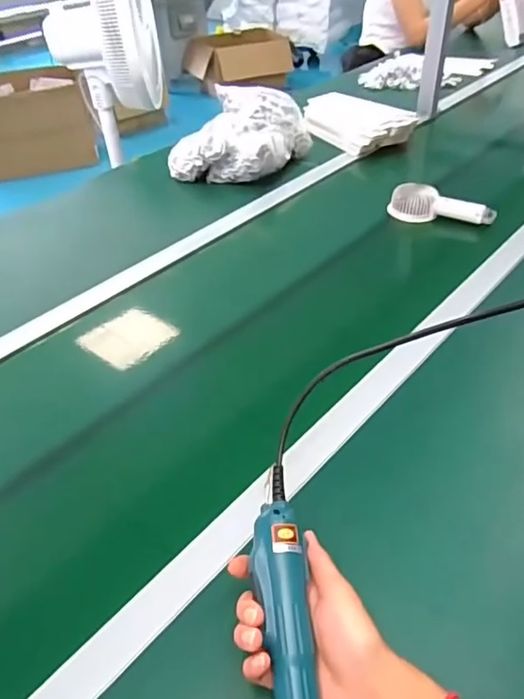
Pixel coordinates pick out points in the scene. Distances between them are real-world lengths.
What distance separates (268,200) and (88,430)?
543 millimetres

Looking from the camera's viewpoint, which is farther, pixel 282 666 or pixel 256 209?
pixel 256 209

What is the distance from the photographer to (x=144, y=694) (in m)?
0.416

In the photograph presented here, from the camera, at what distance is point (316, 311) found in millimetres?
1255

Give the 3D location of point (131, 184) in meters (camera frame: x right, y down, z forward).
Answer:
(-0.303, -0.378, 1.276)

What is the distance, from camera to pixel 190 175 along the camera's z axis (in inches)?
43.74

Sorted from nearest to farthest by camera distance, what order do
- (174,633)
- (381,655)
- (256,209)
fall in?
(381,655) < (174,633) < (256,209)

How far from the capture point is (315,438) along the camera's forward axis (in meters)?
0.600

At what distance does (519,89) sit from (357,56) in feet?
2.244

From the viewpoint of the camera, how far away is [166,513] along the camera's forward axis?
1077mm

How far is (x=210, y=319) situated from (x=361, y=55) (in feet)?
4.270

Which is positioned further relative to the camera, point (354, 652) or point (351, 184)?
point (351, 184)

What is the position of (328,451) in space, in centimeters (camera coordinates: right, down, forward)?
(7.3, 11.2, 59.0)

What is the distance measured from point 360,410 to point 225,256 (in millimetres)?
639

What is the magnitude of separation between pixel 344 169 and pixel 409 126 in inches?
7.10

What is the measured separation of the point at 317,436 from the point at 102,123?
1.071 m

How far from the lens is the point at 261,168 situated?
1.057m

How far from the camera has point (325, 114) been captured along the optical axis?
1.294m

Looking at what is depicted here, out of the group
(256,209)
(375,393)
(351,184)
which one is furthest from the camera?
(351,184)

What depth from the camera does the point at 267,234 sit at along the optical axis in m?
1.169

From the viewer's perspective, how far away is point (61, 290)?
1.310 m

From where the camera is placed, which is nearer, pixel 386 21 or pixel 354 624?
pixel 354 624

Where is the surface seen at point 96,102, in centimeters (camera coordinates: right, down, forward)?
(-39.3, -58.2, 131.8)
